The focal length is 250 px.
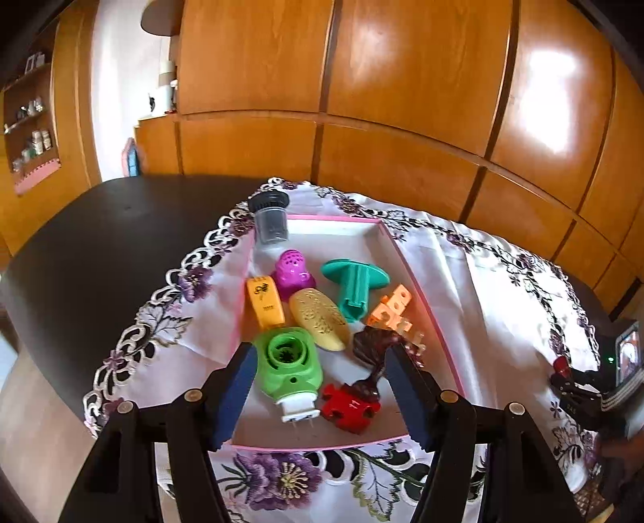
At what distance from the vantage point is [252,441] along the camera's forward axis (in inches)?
6.12

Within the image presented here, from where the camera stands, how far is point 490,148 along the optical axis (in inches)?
15.78

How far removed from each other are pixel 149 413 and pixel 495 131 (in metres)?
0.66

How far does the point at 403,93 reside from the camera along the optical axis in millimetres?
376

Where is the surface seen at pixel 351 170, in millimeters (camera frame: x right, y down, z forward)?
(71, -251, 521)

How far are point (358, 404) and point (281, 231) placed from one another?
0.22m

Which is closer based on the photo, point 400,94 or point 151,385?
point 151,385

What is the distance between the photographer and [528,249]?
1.739ft

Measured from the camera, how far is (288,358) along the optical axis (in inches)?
7.31

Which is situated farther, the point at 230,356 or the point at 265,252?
the point at 265,252

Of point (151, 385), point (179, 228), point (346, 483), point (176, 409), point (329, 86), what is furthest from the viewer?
point (329, 86)

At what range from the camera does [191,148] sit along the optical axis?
1.731 feet

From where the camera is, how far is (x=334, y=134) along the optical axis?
0.47 m

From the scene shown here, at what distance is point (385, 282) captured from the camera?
27.3 centimetres

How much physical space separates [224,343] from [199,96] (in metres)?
0.59

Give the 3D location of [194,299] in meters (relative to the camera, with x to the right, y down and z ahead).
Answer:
(-0.143, 0.021, 0.256)

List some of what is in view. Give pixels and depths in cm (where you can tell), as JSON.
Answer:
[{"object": "tray", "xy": [396, 267], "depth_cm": 30.9}, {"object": "dark desk", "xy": [101, 250]}]

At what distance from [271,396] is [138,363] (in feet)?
0.47
